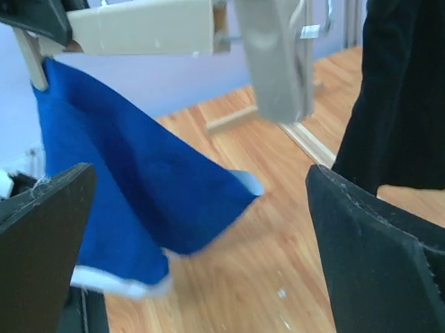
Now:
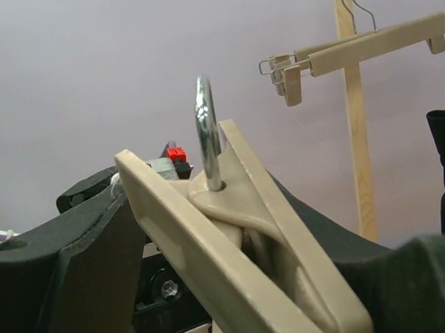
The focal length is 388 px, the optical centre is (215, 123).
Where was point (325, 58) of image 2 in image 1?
out of view
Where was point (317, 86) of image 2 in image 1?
out of view
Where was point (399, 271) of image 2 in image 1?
on the gripper
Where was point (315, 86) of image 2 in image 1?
out of view
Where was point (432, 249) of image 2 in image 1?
on the gripper
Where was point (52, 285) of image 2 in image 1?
on the gripper
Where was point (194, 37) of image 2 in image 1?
out of view
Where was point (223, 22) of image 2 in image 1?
out of view
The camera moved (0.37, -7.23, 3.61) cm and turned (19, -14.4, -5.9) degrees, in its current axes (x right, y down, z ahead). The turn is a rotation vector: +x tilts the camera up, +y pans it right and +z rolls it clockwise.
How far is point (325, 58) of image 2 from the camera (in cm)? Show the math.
In image 1: out of view, so can't triangulate
Depth ≈ 47.4 cm
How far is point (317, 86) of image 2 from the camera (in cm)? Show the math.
In image 1: out of view, so can't triangulate
Depth ≈ 72.8 cm
